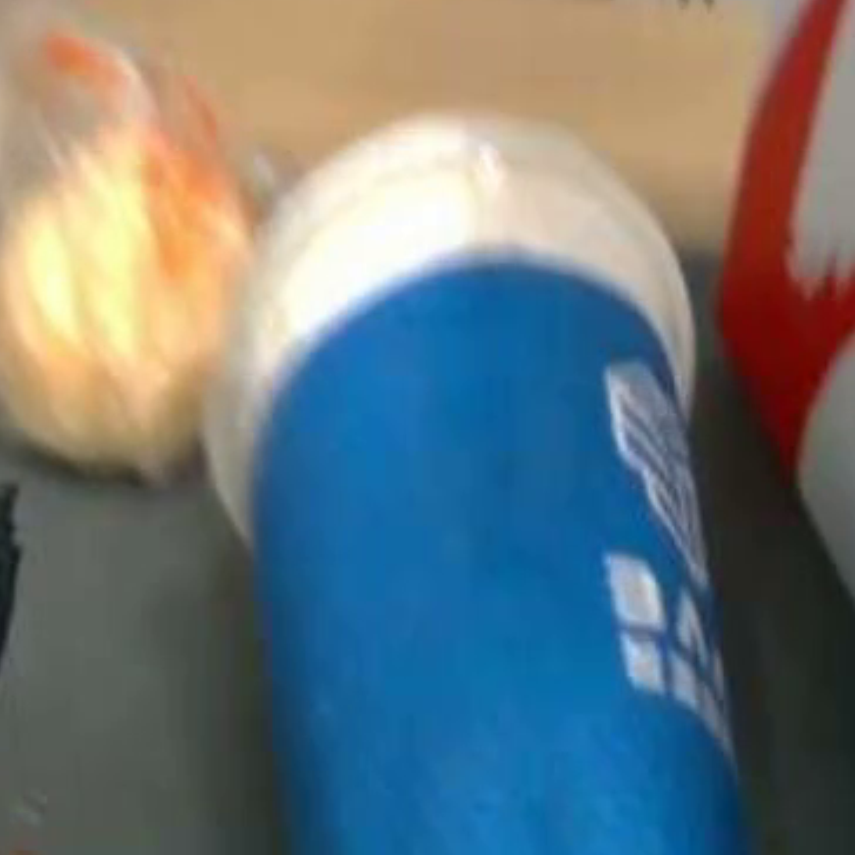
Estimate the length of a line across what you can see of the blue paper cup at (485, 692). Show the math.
Physical size: about 6.5 cm
Edges: (273, 716), (721, 666)
Apparent size = sqrt((721 - 273)^2 + (716 - 666)^2) = 451 px
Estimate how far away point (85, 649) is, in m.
0.24
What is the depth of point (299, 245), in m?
0.20
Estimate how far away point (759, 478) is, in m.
0.28
